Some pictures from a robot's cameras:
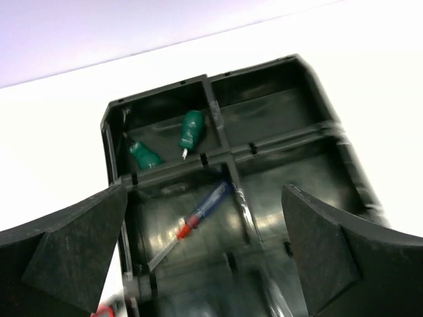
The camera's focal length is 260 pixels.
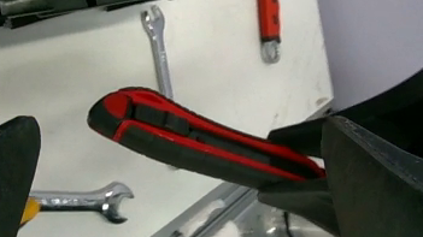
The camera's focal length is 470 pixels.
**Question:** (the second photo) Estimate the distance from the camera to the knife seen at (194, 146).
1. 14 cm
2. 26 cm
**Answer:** 2

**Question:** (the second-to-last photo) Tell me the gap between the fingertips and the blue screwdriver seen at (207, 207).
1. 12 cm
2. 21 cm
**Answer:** 2

